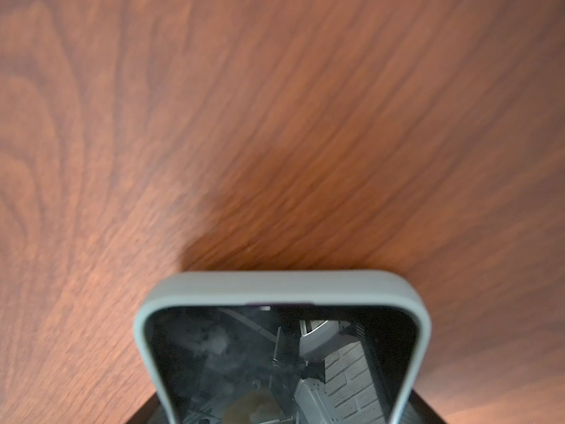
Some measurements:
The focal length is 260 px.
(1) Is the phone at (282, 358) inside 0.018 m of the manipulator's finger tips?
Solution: Nope.
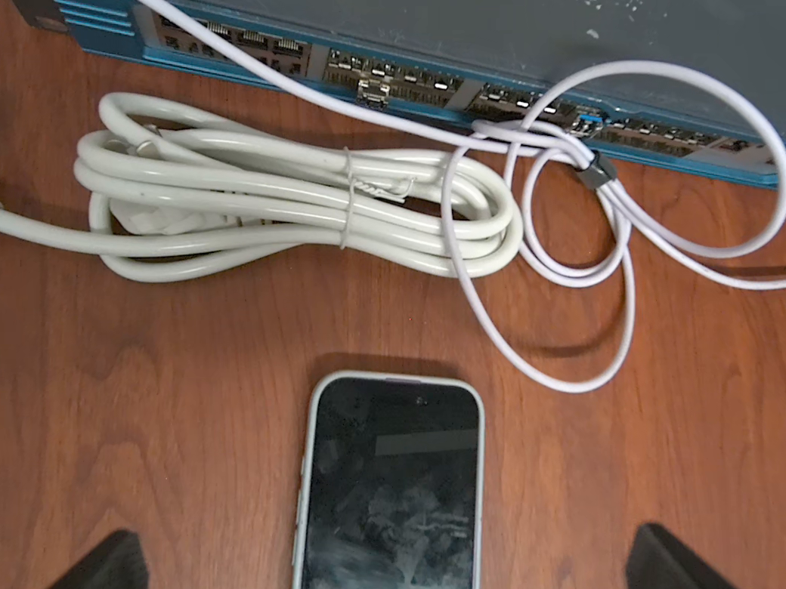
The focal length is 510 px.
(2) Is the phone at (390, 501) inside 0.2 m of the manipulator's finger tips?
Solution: Yep.
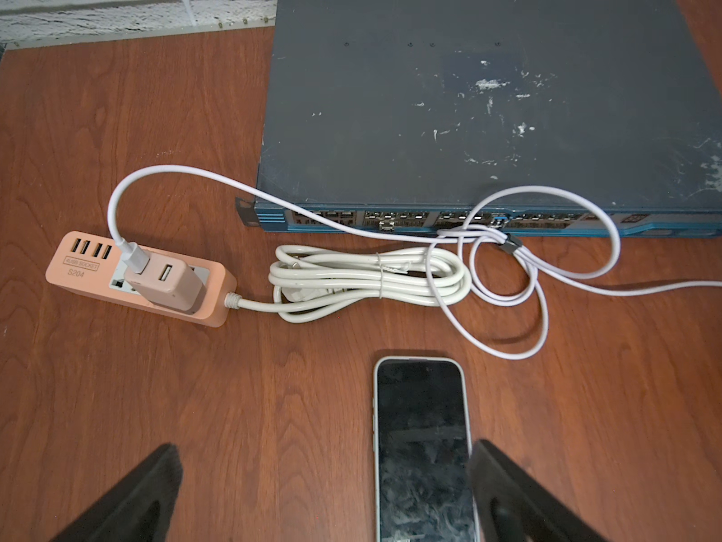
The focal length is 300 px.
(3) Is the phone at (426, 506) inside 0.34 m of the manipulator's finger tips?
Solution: Yep.
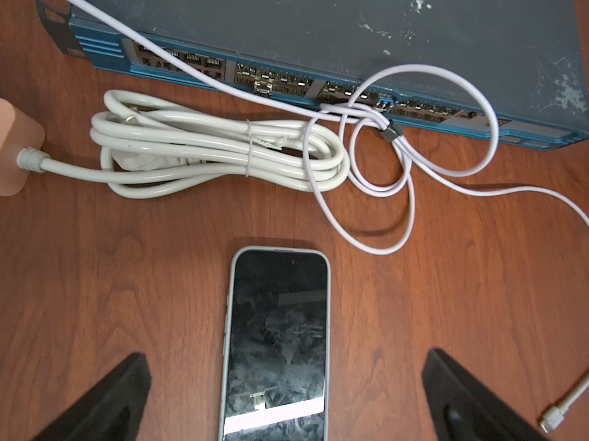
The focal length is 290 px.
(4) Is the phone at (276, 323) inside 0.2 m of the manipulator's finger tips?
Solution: Yep.
